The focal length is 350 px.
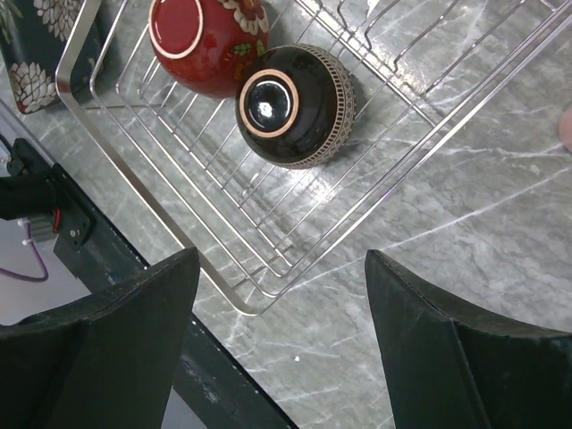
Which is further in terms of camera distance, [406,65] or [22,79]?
[22,79]

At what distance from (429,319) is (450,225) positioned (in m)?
0.271

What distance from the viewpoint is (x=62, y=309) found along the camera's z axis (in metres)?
0.081

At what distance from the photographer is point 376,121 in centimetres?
33.4

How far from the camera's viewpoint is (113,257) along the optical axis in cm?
51.3

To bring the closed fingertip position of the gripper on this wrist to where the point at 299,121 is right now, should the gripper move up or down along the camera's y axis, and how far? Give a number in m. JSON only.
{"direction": "up", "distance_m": 0.090}

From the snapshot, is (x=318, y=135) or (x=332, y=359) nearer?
(x=318, y=135)

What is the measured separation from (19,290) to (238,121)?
0.528 m

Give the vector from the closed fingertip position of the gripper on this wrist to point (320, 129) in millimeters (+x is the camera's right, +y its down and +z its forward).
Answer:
(28, -86, 136)

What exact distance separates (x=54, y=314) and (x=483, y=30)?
34.4 cm

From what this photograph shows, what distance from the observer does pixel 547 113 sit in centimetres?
27.9

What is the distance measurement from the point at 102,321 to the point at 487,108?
1.056 feet

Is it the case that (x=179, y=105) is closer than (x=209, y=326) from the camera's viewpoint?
Yes

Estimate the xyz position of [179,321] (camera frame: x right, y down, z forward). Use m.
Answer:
(-0.041, 0.039, 0.125)

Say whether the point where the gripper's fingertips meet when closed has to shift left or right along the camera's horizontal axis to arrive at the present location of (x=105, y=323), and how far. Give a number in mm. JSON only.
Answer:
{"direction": "left", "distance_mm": 36}

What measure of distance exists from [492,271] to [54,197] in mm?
590

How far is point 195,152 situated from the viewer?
428 millimetres

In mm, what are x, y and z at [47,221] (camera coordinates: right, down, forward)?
(-393, 14, 558)

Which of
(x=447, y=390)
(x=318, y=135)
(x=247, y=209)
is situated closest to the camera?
(x=447, y=390)

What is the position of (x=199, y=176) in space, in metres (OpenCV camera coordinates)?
(-0.114, -0.044, 0.430)

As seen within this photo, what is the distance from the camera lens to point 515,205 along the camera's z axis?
30.0 centimetres

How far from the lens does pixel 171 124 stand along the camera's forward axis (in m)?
0.435

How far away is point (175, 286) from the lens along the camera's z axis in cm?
12.2

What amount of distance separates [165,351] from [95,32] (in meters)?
0.473

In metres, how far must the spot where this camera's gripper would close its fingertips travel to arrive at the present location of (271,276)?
0.271

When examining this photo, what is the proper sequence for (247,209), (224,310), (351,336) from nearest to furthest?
(351,336), (247,209), (224,310)

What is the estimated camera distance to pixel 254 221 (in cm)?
40.9
